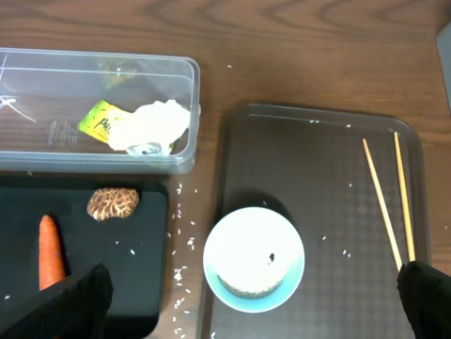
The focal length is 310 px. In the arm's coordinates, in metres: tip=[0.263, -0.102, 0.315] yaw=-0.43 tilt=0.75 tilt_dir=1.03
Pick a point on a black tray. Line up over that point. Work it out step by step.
Black tray: at (3, 203)
Going straight down, the gripper lands at: (231, 266)
Error right in the image: about -0.302 m
Error up in the image: about 0.075 m
Image right, in the arm's axes = (cos(yaw), sin(yaw)) = (cos(-0.43), sin(-0.43)) = (0.909, -0.417)
Image up, in the arm's axes = (-sin(yaw), cos(yaw)) = (0.417, 0.909)
Move = error right * image right + error up * image up = -0.302 * (0.909, -0.417) + 0.075 * (0.417, 0.909) = (-0.243, 0.194) m
Target = tip + move = (0.263, -0.102) + (-0.243, 0.194) = (0.020, 0.092) m
Length of the move = sqrt((-0.243)^2 + 0.194^2) = 0.311 m
Lined up to begin with (within 0.02 m)? 0.311 >= 0.02, so no
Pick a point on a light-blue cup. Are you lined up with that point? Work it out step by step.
Light-blue cup: at (251, 217)
Going straight down, the gripper lands at: (231, 266)
Error right in the image: about 0.022 m
Error up in the image: about 0.058 m
Image right, in the arm's axes = (cos(yaw), sin(yaw)) = (cos(-0.43), sin(-0.43)) = (0.909, -0.417)
Image up, in the arm's axes = (-sin(yaw), cos(yaw)) = (0.417, 0.909)
Move = error right * image right + error up * image up = 0.022 * (0.909, -0.417) + 0.058 * (0.417, 0.909) = (0.044, 0.044) m
Target = tip + move = (0.263, -0.102) + (0.044, 0.044) = (0.307, -0.058) m
Length of the move = sqrt(0.044^2 + 0.044^2) = 0.062 m
Lined up (within 0.02 m)? 0.062 >= 0.02, so no
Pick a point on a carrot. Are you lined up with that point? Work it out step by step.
Carrot: at (51, 255)
Going straight down, the gripper lands at: (231, 266)
Error right in the image: about -0.219 m
Error up in the image: about 0.011 m
Image right, in the arm's axes = (cos(yaw), sin(yaw)) = (cos(-0.43), sin(-0.43)) = (0.909, -0.417)
Image up, in the arm's axes = (-sin(yaw), cos(yaw)) = (0.417, 0.909)
Move = error right * image right + error up * image up = -0.219 * (0.909, -0.417) + 0.011 * (0.417, 0.909) = (-0.194, 0.101) m
Target = tip + move = (0.263, -0.102) + (-0.194, 0.101) = (0.069, -0.001) m
Length of the move = sqrt((-0.194)^2 + 0.101^2) = 0.219 m
Lined up (within 0.02 m)? 0.219 >= 0.02, so no
